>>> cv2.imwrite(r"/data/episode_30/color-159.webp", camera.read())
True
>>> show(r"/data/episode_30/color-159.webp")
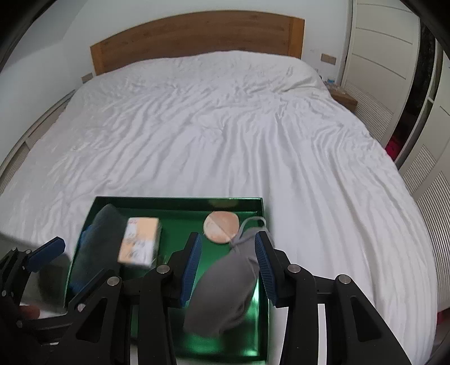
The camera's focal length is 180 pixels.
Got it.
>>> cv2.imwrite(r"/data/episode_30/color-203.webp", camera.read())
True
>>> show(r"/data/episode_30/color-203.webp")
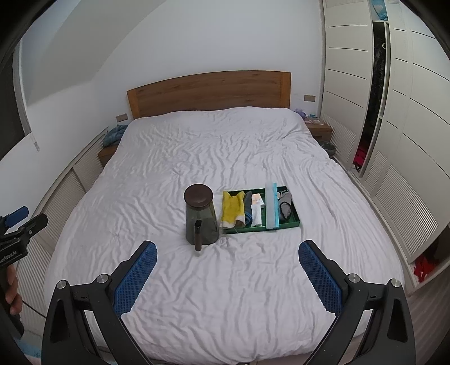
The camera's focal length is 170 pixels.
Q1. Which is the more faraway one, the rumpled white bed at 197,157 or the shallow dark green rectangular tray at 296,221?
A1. The rumpled white bed

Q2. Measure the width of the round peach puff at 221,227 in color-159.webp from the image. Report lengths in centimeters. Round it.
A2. 6 cm

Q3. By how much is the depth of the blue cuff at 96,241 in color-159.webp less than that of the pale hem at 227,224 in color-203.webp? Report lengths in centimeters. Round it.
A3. 45 cm

